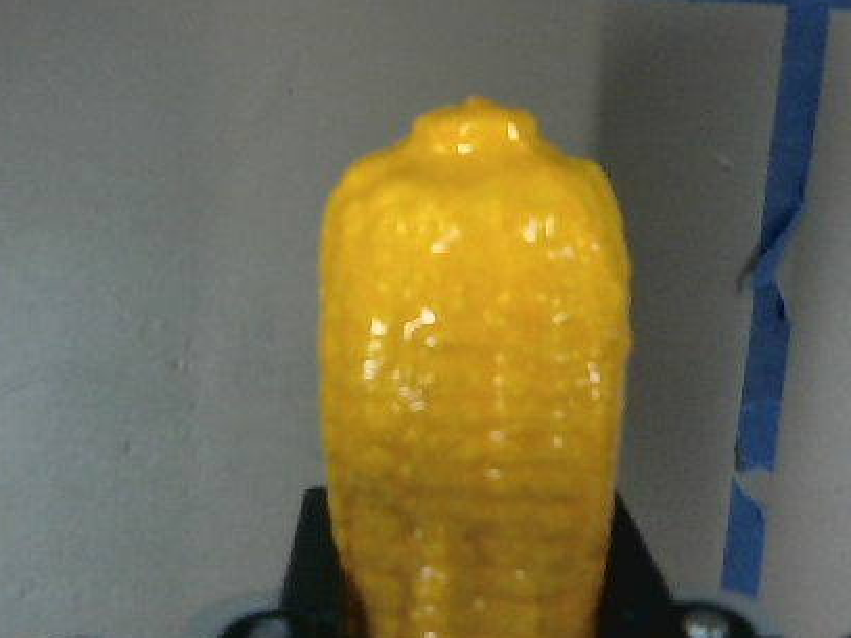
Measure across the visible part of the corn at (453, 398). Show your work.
True span ≈ 4.1 cm
Endpoints: (320, 398), (624, 398)
Span in pixels = 624 − 320 = 304 px
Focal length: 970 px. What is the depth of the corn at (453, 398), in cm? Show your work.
Depth = focal length × true span ÷ span in pixels = 970 × 4.1 ÷ 304 = 13.1 cm
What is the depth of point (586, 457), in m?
0.127
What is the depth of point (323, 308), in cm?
13.9
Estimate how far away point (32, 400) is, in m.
0.244
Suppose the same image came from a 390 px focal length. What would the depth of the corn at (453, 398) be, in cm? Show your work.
Depth = focal length × true span ÷ span in pixels = 390 × 4.1 ÷ 304 = 5.3 cm
